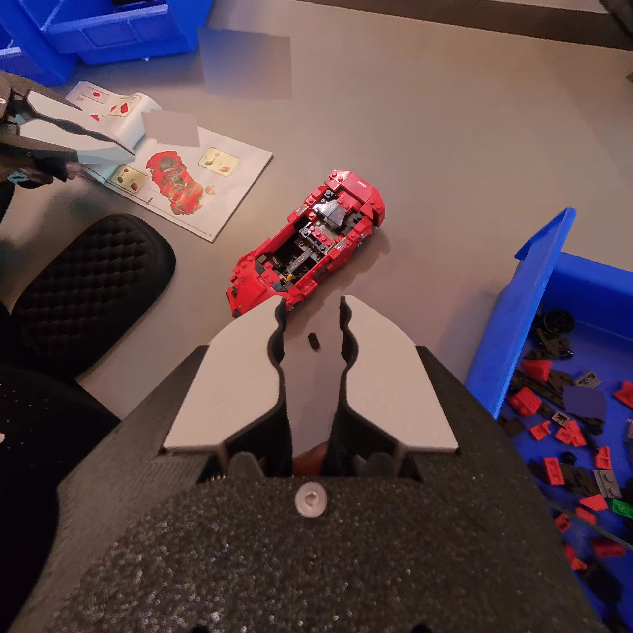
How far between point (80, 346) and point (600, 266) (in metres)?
0.43

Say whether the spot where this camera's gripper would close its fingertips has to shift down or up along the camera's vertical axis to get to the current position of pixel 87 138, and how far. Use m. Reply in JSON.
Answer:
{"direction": "up", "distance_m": 0.180}

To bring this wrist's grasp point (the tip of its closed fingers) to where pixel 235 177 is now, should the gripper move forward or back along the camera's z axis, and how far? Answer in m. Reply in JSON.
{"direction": "forward", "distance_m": 0.164}

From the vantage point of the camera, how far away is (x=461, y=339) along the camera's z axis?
8.77 inches

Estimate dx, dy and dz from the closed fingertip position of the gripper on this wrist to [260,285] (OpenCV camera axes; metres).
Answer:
(-0.049, -0.020, 0.094)

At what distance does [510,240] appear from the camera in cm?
23.7

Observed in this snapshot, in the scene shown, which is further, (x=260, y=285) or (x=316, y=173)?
(x=316, y=173)

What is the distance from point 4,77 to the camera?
0.26 m

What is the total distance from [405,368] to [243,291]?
0.19 metres

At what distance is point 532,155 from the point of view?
0.835ft

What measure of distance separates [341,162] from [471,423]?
296mm

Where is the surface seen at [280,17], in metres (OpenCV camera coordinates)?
(-0.050, -0.416, 0.370)

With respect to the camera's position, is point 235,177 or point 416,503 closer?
point 416,503

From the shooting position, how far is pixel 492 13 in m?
0.31

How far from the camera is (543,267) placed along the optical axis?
13.0cm

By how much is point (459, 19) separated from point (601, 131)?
21.4 cm

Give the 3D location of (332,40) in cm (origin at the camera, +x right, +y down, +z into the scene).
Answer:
(2.0, -35.4, 34.1)

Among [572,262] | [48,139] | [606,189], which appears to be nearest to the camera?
[572,262]

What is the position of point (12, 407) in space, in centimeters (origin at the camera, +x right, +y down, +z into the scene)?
(-27.4, 8.2, 23.9)

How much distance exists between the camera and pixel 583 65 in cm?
27.0

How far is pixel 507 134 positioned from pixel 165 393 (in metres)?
0.36

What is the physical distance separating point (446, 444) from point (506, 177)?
291 mm

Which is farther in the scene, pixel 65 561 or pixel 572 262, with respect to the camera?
pixel 572 262

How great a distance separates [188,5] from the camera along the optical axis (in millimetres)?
343

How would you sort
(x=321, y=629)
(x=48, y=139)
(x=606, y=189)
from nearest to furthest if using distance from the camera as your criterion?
(x=321, y=629)
(x=606, y=189)
(x=48, y=139)

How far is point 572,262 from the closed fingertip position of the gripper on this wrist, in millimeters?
176

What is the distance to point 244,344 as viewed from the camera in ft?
0.31
